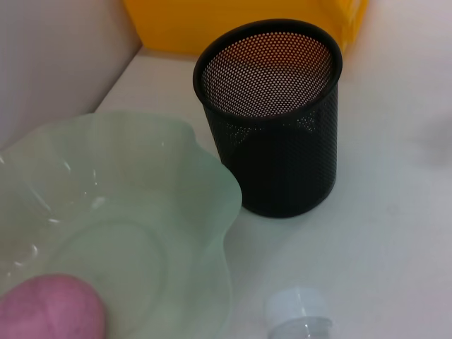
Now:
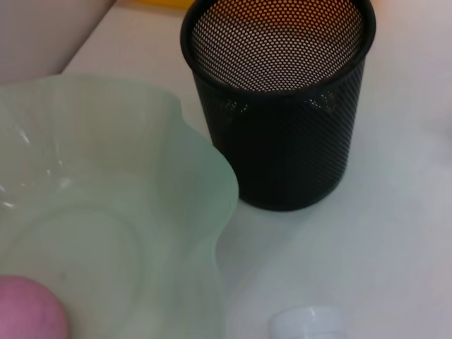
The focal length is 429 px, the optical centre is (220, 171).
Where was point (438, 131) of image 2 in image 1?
[412, 148]
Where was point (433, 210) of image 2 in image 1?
[408, 212]
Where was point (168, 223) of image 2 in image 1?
[186, 231]
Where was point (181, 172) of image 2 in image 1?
[196, 187]
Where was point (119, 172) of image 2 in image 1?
[145, 191]
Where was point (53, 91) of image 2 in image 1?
[90, 125]
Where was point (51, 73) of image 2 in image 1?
[85, 111]
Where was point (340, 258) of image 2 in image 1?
[331, 255]
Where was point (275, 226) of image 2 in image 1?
[276, 230]
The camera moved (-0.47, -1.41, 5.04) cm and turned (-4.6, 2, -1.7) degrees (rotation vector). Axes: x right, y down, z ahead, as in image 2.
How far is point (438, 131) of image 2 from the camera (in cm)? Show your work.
Same point in image 1: (412, 148)
Lens distortion: small
With the camera's turn undone = (412, 148) rotated by (4.6, -2, 1.7) degrees = (397, 119)
Shift in x = 397 − 438 = -41 px
Pixels from centre = 397 − 220 = 177 px
Depth = (focal length × move right − pixels from centre × move ahead) ÷ shift = (429 × (-0.47) − 177 × 5.04) ÷ (-41) = (-201.63 − 892.08) ÷ (-41) = -1093.71 ÷ (-41) = 26.7 cm
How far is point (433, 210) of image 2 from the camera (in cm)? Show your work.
Same point in image 1: (408, 212)
Lens distortion: small
With the camera's turn undone = (408, 212) rotated by (4.6, -2, 1.7) degrees = (389, 182)
Shift in x = 389 − 433 = -44 px
Pixels from centre = 389 − 220 = 169 px
Depth = (focal length × move right − pixels from centre × move ahead) ÷ shift = (429 × (-0.47) − 169 × 5.04) ÷ (-44) = (-201.63 − 851.76) ÷ (-44) = -1053.39 ÷ (-44) = 23.9 cm
